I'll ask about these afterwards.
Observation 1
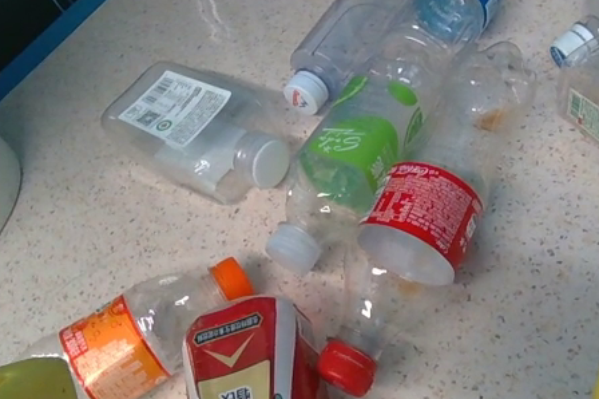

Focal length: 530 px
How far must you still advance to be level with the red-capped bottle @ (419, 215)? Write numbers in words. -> Eighteen centimetres
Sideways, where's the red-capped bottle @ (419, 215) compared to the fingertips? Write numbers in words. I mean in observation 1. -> Right five centimetres
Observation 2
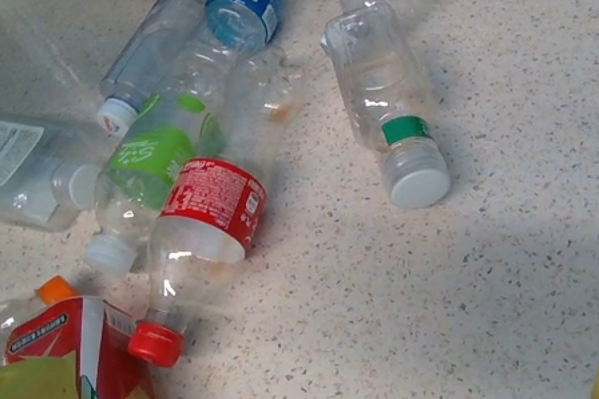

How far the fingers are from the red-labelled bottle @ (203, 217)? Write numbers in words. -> Twenty-four centimetres
